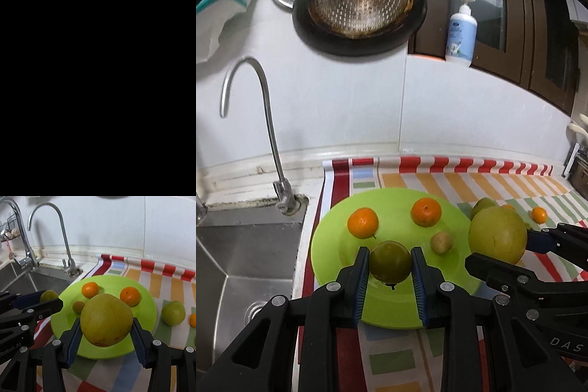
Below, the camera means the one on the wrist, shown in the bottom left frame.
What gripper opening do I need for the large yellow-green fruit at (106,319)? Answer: Somewhere near 46 mm.
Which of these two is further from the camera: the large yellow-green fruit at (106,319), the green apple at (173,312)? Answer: The green apple sits farther back.
